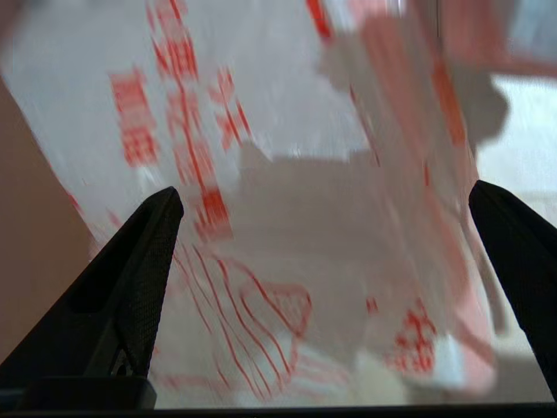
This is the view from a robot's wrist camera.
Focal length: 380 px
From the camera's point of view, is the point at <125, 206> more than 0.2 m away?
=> Yep
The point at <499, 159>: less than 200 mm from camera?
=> Nope
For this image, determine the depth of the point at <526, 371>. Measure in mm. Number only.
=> 326
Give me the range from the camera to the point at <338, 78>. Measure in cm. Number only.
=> 21.9
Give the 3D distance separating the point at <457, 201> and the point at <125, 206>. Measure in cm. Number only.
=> 22.2
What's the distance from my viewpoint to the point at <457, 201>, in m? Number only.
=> 0.257
